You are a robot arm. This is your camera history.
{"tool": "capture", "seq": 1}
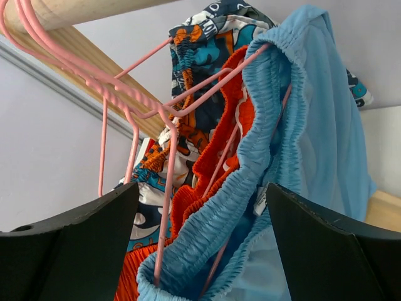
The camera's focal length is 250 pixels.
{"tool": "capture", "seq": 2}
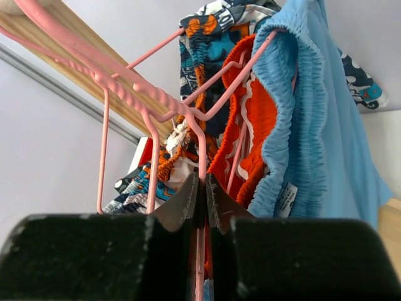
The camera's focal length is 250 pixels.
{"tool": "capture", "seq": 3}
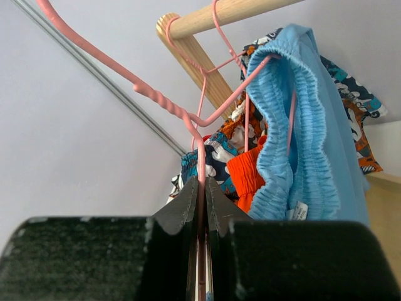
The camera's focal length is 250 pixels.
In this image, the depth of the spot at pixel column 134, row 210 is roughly 101.2 cm.
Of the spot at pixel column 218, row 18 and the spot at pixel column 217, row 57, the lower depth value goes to the spot at pixel column 218, row 18.
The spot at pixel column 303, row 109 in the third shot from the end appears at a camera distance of 21.5 cm.
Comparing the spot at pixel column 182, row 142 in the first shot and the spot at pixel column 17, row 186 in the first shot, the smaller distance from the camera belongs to the spot at pixel column 182, row 142 in the first shot.
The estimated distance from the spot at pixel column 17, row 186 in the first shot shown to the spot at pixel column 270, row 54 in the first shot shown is 81.4 cm.
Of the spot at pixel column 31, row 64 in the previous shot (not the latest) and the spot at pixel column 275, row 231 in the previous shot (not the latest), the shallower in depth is the spot at pixel column 275, row 231 in the previous shot (not the latest).
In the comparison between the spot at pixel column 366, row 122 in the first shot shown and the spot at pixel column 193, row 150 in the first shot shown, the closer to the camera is the spot at pixel column 193, row 150 in the first shot shown.
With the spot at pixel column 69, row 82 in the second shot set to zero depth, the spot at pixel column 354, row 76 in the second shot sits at -31.0 cm.
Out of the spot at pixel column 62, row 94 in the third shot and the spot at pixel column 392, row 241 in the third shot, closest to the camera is the spot at pixel column 392, row 241 in the third shot.
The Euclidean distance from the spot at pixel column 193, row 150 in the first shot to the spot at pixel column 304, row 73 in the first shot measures 17.2 cm.
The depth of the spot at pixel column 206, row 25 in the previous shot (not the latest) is 25.7 cm.
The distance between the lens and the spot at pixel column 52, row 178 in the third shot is 79.7 cm.
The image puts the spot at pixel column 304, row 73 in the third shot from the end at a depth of 21.8 cm.
